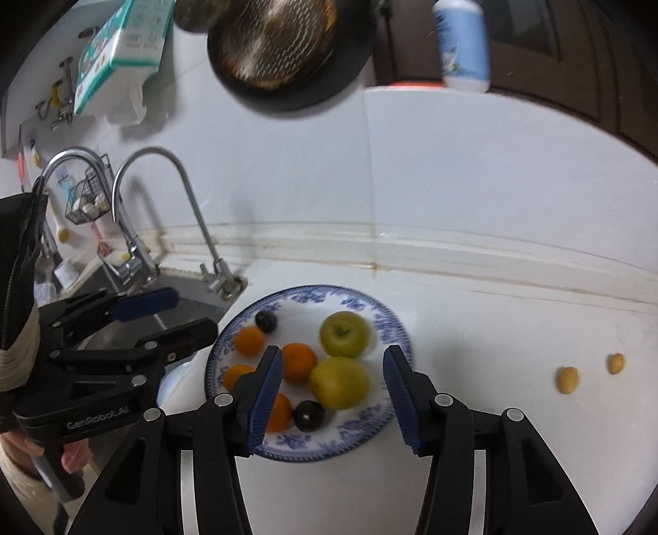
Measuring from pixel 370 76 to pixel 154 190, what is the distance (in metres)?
0.494

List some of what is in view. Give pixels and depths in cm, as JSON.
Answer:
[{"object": "blue-and-white plate", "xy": [387, 325], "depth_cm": 26.9}]

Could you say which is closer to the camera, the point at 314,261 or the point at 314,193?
the point at 314,193

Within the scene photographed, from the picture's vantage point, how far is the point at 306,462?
0.158 metres

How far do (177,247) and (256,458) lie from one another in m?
0.506

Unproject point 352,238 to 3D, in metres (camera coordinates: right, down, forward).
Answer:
(0.035, -0.042, 0.366)

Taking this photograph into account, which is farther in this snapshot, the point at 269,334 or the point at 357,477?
the point at 269,334

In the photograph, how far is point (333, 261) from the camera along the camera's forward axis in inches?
15.56

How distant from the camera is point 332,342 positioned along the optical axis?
0.750 feet

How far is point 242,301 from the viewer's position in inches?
13.94

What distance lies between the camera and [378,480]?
14.8 centimetres

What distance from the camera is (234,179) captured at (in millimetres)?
381

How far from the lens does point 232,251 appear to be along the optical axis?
18.08 inches

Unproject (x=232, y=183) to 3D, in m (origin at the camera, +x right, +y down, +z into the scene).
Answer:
(-0.159, -0.141, 0.387)

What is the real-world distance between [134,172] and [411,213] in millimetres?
606

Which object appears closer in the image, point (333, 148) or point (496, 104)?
point (496, 104)

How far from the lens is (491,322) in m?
0.258

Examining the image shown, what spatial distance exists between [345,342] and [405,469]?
0.129m
